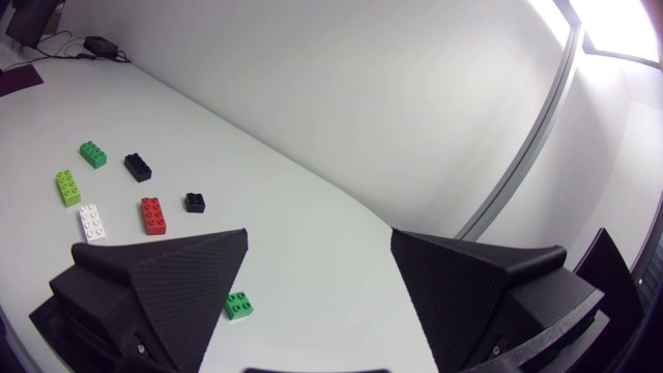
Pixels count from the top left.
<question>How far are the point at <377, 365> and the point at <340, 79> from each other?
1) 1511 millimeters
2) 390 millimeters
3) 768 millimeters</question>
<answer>3) 768 millimeters</answer>
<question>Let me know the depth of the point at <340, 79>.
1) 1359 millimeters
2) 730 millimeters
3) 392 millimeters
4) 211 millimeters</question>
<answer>2) 730 millimeters</answer>
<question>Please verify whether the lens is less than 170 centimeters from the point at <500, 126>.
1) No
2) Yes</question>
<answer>2) Yes</answer>
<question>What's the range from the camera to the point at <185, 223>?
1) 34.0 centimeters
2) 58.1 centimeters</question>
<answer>1) 34.0 centimeters</answer>
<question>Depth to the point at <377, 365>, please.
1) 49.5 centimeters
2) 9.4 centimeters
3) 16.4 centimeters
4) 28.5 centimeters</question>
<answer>4) 28.5 centimeters</answer>
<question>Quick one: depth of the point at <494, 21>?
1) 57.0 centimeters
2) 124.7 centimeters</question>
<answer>1) 57.0 centimeters</answer>
